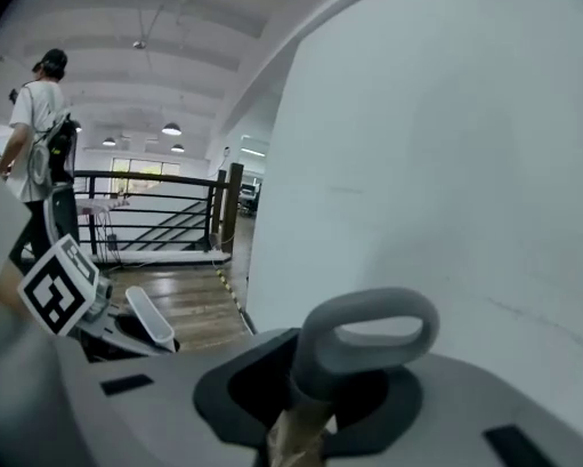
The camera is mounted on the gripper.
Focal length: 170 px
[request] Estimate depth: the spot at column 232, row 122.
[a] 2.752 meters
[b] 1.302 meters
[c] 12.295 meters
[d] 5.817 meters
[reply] a
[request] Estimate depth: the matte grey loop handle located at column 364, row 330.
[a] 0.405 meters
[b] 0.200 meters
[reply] a
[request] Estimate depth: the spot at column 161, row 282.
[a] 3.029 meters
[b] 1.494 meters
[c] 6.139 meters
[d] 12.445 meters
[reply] b
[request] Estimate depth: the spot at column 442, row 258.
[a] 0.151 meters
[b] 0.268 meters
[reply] b
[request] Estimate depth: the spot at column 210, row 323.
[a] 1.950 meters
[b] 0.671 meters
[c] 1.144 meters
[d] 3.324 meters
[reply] c
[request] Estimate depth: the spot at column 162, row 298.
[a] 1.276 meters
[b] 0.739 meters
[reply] a
